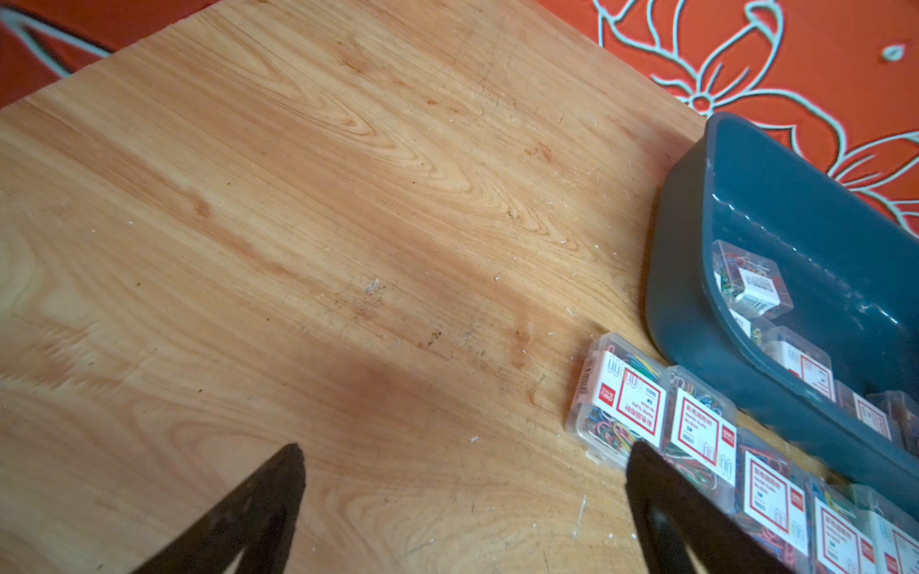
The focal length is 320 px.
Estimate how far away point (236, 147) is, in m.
0.21
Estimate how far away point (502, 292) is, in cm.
22.9
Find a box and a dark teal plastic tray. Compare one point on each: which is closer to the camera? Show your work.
Box: at (617, 413), depth: about 19.1 cm
Dark teal plastic tray: at (745, 194), depth: about 34.0 cm
Depths: 19.1 < 34.0
Answer: box
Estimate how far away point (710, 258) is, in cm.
20.4
